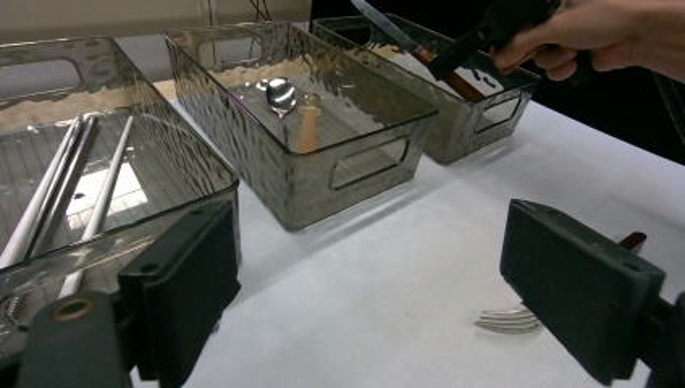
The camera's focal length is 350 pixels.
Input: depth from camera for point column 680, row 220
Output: About 36 cm from the camera.
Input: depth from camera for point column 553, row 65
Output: About 32 cm from the camera.
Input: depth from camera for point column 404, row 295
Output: About 25 cm from the camera.
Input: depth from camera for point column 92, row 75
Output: About 34 cm from the camera.
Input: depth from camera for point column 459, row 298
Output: About 25 cm from the camera.
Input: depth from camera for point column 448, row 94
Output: About 34 cm from the camera.
